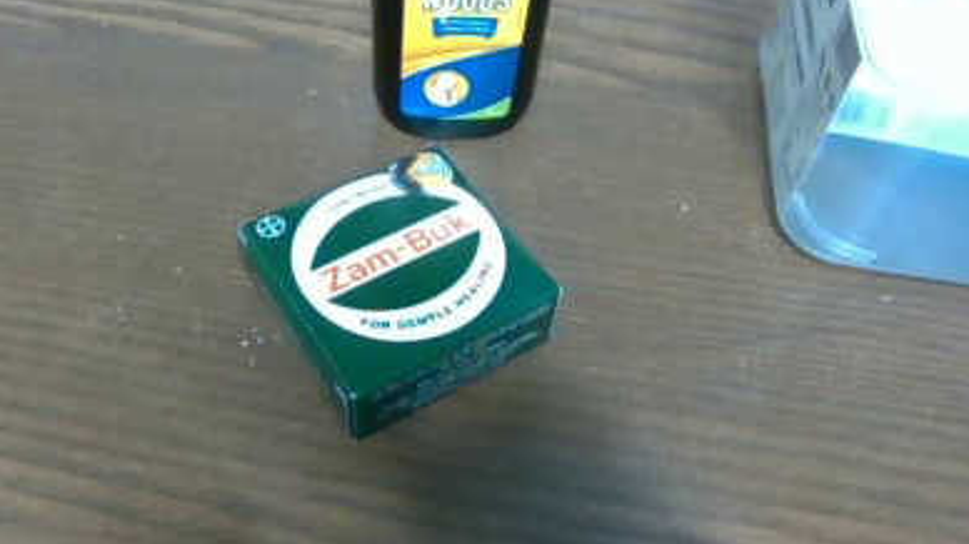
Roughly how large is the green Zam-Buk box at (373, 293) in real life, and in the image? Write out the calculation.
True size ≈ 6.3 cm
Endpoints: (297, 336), (500, 223)
Apparent size = √((500 - 297)² + (336 - 223)²) = 232 px
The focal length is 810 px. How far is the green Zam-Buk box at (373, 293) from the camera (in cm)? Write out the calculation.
Depth = focal length × true size / apparent size = 810 × 6.3 / 232 = 22.0 cm
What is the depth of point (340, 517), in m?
0.203
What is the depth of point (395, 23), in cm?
23.7
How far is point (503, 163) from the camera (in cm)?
26.7
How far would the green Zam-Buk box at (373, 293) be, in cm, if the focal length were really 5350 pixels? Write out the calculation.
Depth = focal length × true size / apparent size = 5350 × 6.3 / 232 = 145.3 cm
